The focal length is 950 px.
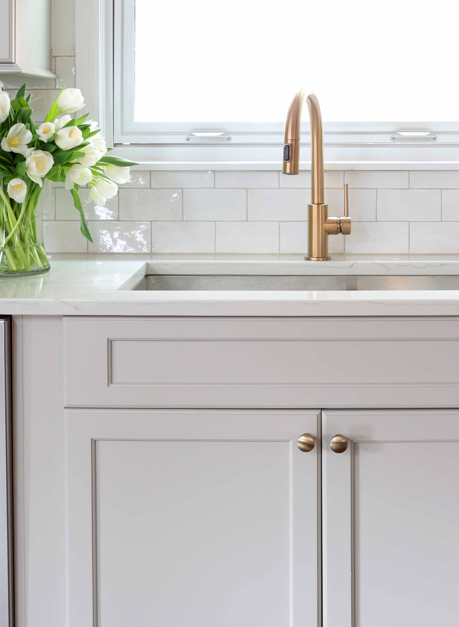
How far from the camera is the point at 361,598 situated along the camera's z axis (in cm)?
195

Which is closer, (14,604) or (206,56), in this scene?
(14,604)

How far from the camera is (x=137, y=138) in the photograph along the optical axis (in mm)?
2526

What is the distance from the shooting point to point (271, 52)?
8.20ft

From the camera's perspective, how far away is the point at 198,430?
1.91m

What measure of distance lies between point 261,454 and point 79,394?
0.38 m

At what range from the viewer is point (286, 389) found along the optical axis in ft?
6.21

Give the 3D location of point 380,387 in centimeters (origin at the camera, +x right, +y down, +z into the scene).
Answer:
(30, 14, 188)

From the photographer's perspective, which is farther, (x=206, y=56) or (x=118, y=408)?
(x=206, y=56)

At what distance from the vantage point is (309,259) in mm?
2383

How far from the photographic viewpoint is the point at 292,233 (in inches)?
99.3

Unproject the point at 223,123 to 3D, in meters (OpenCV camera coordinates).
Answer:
(-0.02, -0.52, 2.53)

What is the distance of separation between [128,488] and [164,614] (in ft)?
0.84

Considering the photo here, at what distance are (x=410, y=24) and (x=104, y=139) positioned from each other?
884mm

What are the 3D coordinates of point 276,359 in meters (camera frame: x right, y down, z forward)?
(0.09, 0.09, 1.88)

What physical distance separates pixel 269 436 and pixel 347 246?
760 mm

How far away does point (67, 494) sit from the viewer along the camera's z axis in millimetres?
1957

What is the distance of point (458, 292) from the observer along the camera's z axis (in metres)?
1.90

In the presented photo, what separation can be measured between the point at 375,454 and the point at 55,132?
38.4 inches

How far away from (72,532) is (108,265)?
67 centimetres

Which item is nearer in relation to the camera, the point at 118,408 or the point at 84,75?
the point at 118,408
